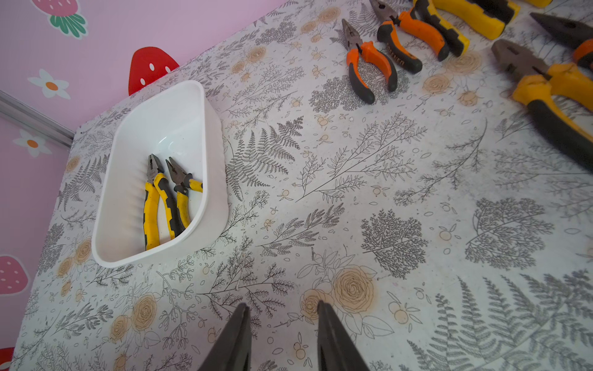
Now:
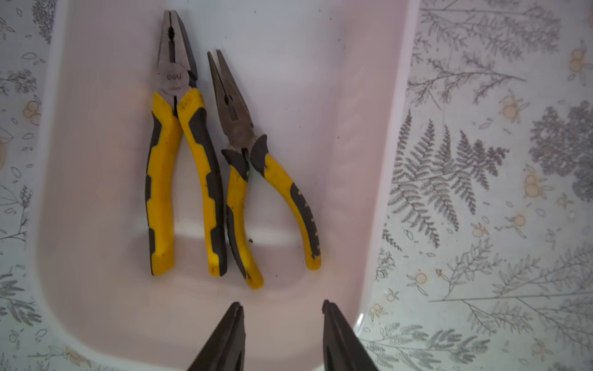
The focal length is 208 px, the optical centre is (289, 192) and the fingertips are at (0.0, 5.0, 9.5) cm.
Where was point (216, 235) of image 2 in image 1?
[173, 222]
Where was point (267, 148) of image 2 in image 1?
[192, 177]
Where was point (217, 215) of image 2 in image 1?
[172, 213]
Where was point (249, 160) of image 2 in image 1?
[184, 185]
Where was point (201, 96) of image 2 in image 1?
[163, 174]
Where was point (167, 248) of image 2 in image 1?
[153, 241]
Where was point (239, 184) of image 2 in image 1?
[181, 197]
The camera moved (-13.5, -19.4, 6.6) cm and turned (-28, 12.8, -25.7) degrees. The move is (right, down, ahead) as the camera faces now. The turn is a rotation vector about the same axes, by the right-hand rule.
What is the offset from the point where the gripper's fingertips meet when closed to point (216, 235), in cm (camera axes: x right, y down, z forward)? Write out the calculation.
Match in image 1: (173, 222)
Lens distortion: small
Corrected for the turn = (173, 222) rotated by (28, -12.8, 25.7) degrees = (106, 29)
Parallax in y = 29 − 235 = -206 px
Pixels from centre = 29 − 192 = -163 px
Depth = (focal length × move down − pixels from centre × move ahead) / parallax = (208 × (-19.4) − (-163) × 6.6) / (-206) = (-4035.2 − (-1075.8)) / (-206) = -2959.4 / (-206) = 14.4 cm
Right of the camera ≈ -5.1 cm
Down from the camera ≈ 2.8 cm
From the fingertips = (right, down, depth) − fingertips = (-5.1, 2.8, 14.4) − (0.0, 5.0, 9.5) = (-5.1, -2.2, 4.9) cm
Would the fingertips close on that exact spot? no
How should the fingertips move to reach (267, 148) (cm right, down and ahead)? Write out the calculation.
Match in image 1: (192, 177)
Lens distortion: small
Corrected for the turn = (192, 177) rotated by (28, -12.8, 25.7) degrees = (145, -27)
Parallax in y = -27 − 148 = -175 px
Pixels from centre = -27 − 192 = -219 px
Depth = (focal length × move down − pixels from centre × move ahead) / parallax = (208 × (-19.4) − (-219) × 6.6) / (-175) = (-4035.2 − (-1445.4)) / (-175) = -2589.8 / (-175) = 14.8 cm
Right of the camera ≈ -1.6 cm
Down from the camera ≈ -2.9 cm
From the fingertips = (right, down, depth) − fingertips = (-1.6, -2.9, 14.8) − (0.0, 5.0, 9.5) = (-1.6, -7.9, 5.3) cm
Would the fingertips close on that exact spot? no
